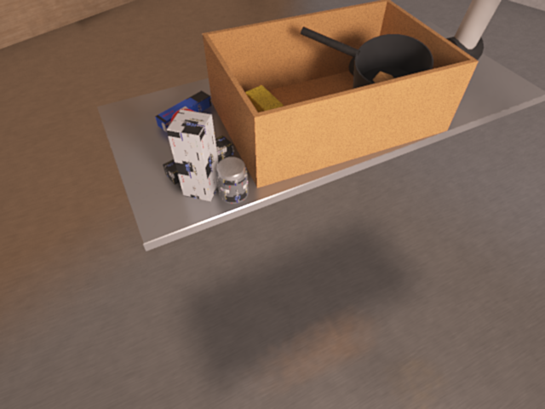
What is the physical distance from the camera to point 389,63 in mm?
1132

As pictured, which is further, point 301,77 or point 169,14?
point 169,14

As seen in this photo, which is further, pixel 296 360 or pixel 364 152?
pixel 296 360

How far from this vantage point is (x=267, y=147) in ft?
2.909

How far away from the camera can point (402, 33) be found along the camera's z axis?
1163 mm

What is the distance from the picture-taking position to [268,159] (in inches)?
36.09

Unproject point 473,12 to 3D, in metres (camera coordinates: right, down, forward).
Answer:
(0.543, -0.520, 1.034)

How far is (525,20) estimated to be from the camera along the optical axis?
306.8cm

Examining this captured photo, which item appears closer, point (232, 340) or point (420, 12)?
point (232, 340)

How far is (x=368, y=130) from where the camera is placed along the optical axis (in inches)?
38.76

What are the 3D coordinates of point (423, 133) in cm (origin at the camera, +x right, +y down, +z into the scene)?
(43.1, -20.3, 108.9)

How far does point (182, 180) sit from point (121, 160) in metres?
0.242

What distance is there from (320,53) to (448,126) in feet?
1.495

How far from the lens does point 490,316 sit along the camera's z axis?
146.4cm

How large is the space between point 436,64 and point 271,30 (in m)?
0.478

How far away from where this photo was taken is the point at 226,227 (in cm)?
172.8

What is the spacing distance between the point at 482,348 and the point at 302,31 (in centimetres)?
125.1
